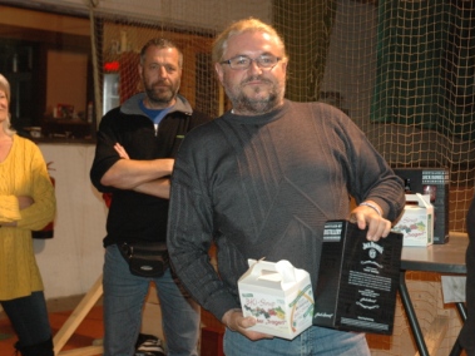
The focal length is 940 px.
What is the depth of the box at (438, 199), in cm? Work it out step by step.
Edge pixels: (435, 168), (435, 244)
Real span ≈ 28.5 cm
Apparent span = 244 - 168 = 76 px
Distance = focal length × real span / apparent span = 940 × 28.5 / 76 = 352.5 cm
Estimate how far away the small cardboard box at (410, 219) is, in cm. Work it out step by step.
Edge pixels: (416, 193), (416, 246)
Real span ≈ 19.5 cm
Apparent span = 246 - 193 = 53 px
Distance = focal length × real span / apparent span = 940 × 19.5 / 53 = 345.8 cm
